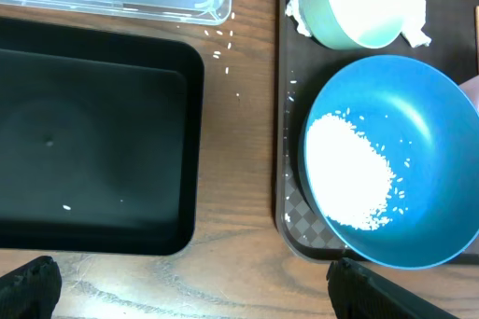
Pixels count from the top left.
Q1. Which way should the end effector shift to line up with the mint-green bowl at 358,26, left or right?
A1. Right, I think.

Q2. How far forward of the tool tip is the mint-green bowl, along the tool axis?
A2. Something like 302mm.

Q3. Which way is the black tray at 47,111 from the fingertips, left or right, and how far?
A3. Estimate: 134mm to the left.

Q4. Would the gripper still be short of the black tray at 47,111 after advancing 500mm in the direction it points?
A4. No

